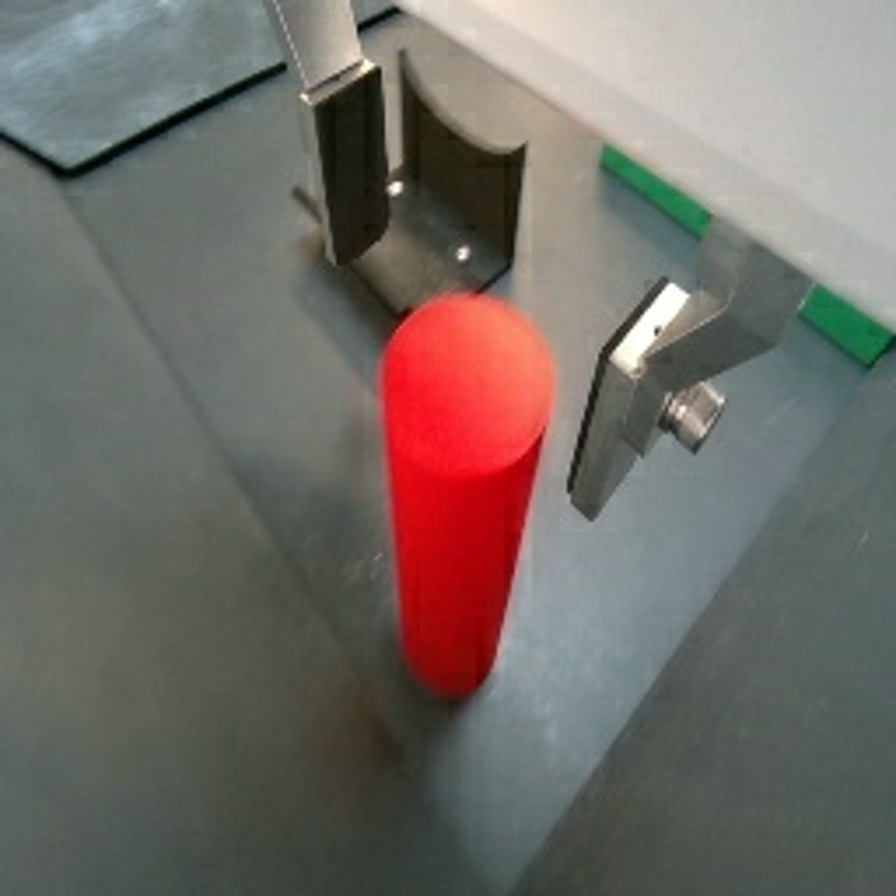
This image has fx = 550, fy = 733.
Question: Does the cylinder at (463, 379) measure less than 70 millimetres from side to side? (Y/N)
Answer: Y

